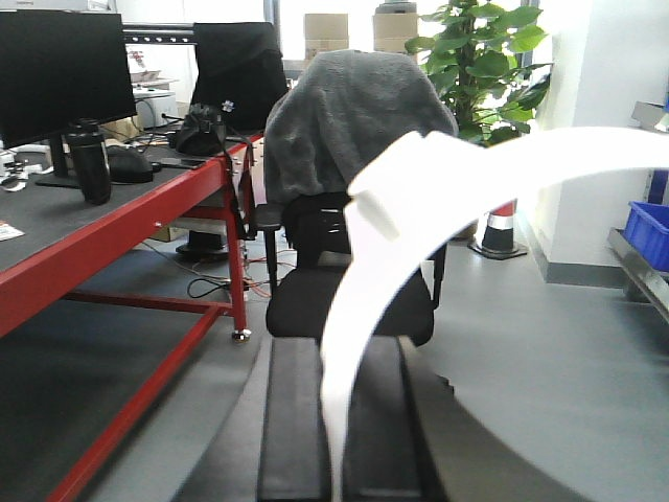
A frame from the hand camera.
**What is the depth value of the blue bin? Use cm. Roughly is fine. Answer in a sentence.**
It's roughly 187 cm from the lens.

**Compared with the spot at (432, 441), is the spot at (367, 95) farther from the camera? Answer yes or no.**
yes

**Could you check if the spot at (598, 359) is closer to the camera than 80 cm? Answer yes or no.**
no

